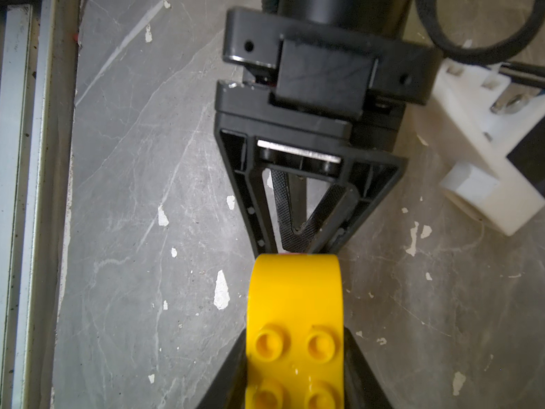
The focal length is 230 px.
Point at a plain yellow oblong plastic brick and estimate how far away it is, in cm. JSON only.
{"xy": [296, 300], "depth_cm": 7.3}
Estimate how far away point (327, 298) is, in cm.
7.3
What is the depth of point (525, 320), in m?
0.16
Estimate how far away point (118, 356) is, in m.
0.17
